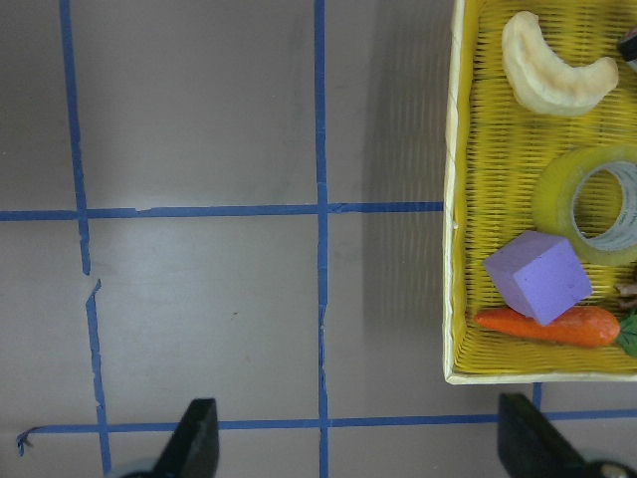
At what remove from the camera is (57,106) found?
1.489 ft

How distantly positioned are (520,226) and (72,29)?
1.585 ft

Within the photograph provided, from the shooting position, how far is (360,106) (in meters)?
0.46

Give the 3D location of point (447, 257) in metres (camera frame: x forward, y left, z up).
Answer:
(0.409, -0.113, -0.015)

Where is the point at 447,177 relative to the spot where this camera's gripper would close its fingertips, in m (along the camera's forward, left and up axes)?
(0.240, -0.098, 0.112)

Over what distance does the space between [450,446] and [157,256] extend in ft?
1.27

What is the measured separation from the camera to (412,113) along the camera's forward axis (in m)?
0.46

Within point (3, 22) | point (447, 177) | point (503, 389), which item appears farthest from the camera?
point (503, 389)

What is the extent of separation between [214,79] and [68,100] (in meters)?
0.15

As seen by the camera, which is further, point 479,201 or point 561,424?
point 561,424

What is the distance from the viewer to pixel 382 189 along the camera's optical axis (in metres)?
0.47

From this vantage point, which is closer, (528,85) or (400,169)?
(528,85)

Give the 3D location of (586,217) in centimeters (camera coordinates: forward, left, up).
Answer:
(47.8, -27.7, 2.4)

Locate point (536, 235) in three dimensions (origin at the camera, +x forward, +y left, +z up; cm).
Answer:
(44.9, -21.1, 0.5)

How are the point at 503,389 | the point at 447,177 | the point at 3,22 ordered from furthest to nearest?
the point at 503,389 → the point at 3,22 → the point at 447,177

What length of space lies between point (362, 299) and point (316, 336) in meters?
0.07

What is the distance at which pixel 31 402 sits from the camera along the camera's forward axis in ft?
1.67

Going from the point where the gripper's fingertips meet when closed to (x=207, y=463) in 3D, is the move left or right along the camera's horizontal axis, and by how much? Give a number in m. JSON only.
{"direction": "left", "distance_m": 0.045}

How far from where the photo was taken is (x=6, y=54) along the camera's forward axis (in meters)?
0.45

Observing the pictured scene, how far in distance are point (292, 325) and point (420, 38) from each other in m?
0.32

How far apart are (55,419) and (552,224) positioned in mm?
562

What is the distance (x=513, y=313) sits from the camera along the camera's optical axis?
0.47 m

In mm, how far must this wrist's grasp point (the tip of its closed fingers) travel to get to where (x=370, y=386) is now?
367

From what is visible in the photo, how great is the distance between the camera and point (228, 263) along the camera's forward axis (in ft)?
1.59

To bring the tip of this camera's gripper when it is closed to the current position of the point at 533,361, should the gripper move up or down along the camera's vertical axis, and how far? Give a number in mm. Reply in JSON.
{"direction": "down", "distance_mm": 59}

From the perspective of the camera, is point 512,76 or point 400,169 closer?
point 512,76

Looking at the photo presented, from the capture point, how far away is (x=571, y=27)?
0.44 meters
